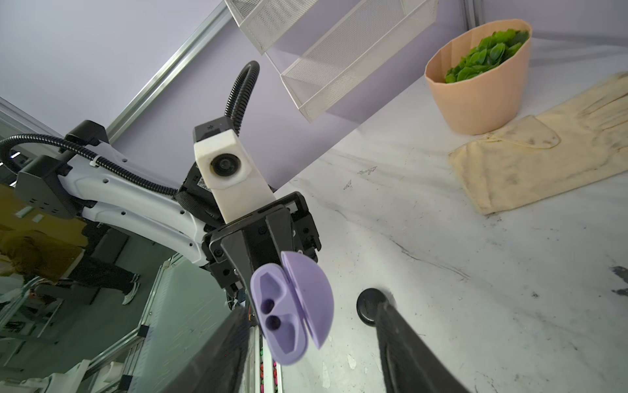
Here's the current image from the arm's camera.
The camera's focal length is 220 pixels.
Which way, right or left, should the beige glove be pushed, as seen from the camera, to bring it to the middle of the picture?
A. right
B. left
B.
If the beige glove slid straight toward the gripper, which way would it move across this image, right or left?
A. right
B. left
B.
